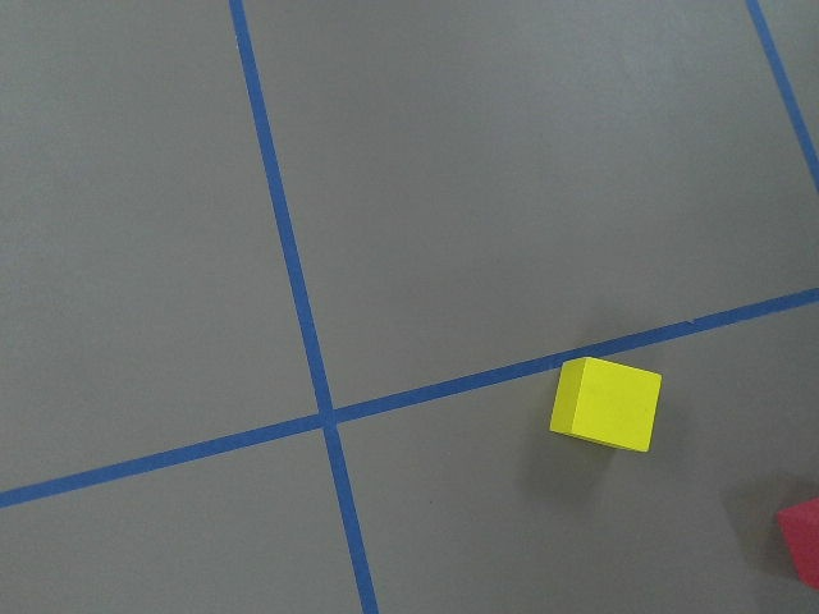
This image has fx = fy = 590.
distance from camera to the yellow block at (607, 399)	0.367 m
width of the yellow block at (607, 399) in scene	0.061 m
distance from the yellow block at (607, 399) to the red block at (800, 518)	0.159 m
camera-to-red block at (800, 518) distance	0.389 m
